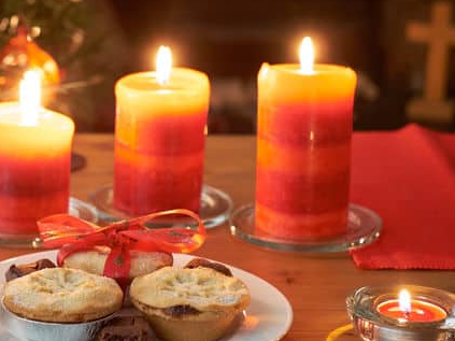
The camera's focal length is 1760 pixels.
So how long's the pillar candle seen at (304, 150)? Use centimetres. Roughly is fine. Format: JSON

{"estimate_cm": 14}

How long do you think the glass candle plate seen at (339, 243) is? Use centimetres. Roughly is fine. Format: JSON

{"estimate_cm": 10}

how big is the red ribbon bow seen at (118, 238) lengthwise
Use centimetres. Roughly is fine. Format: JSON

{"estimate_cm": 10}

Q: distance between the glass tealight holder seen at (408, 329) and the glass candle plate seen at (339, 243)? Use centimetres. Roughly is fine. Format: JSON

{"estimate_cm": 19}

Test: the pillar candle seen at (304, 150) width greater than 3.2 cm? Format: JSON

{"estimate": true}

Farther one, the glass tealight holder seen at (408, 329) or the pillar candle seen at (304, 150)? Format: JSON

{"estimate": "pillar candle"}

